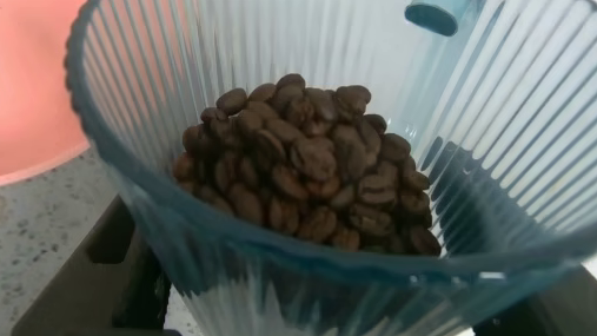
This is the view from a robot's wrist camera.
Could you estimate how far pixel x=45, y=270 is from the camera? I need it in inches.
6.9 in

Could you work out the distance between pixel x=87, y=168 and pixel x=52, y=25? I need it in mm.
72 mm

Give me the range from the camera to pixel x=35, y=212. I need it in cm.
17.4 cm

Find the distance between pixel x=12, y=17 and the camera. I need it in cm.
15.7 cm

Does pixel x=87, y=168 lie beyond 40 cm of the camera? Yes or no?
No

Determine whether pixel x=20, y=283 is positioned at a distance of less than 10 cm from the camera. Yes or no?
No

